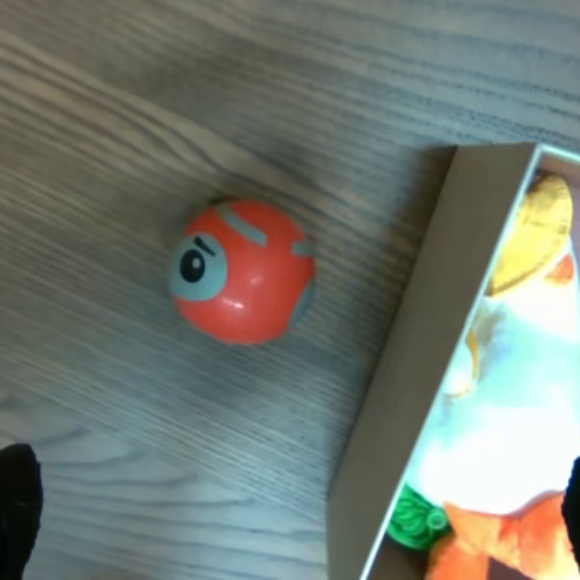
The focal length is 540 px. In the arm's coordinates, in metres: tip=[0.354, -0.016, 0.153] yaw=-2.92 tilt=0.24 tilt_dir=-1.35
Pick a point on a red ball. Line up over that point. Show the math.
Red ball: pixel (243, 265)
Spot straight below the gripper: (303, 305)
Gap right in the picture ≈ -0.022 m
Gap up in the picture ≈ 0.017 m
Picture right, in the arm's axes = (cos(yaw), sin(yaw)) = (cos(-2.92), sin(-2.92)) = (-0.976, -0.220)
Picture up, in the arm's axes = (-sin(yaw), cos(yaw)) = (0.220, -0.976)
Move = gap right * picture right + gap up * picture up = -0.022 * (-0.976, -0.220) + 0.017 * (0.220, -0.976) = (0.025, -0.012) m
Target = tip + move = (0.354, -0.016) + (0.025, -0.012) = (0.379, -0.028) m
Length of the move = sqrt(0.025^2 + (-0.012)^2) = 0.028 m
Lined up before the move (within 0.02 m)? 0.028 >= 0.02, so no
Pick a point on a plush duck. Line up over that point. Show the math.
Plush duck: pixel (501, 446)
Spot straight below the gripper: (303, 305)
Gap right in the picture ≈ 0.071 m
Gap up in the picture ≈ -0.044 m
Picture right, in the arm's axes = (cos(yaw), sin(yaw)) = (cos(-2.92), sin(-2.92)) = (-0.976, -0.220)
Picture up, in the arm's axes = (-sin(yaw), cos(yaw)) = (0.220, -0.976)
Move = gap right * picture right + gap up * picture up = 0.071 * (-0.976, -0.220) + (-0.044) * (0.220, -0.976) = (-0.079, 0.027) m
Target = tip + move = (0.354, -0.016) + (-0.079, 0.027) = (0.275, 0.011) m
Length of the move = sqrt((-0.079)^2 + 0.027^2) = 0.083 m
Lined up before the move (within 0.02 m)? 0.083 >= 0.02, so no
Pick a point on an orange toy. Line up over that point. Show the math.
Orange toy: pixel (524, 540)
Spot straight below the gripper: (303, 305)
Gap right in the picture ≈ 0.082 m
Gap up in the picture ≈ -0.080 m
Picture right, in the arm's axes = (cos(yaw), sin(yaw)) = (cos(-2.92), sin(-2.92)) = (-0.976, -0.220)
Picture up, in the arm's axes = (-sin(yaw), cos(yaw)) = (0.220, -0.976)
Move = gap right * picture right + gap up * picture up = 0.082 * (-0.976, -0.220) + (-0.080) * (0.220, -0.976) = (-0.098, 0.060) m
Target = tip + move = (0.354, -0.016) + (-0.098, 0.060) = (0.256, 0.044) m
Length of the move = sqrt((-0.098)^2 + 0.060^2) = 0.115 m
Lined up before the move (within 0.02 m)? 0.115 >= 0.02, so no
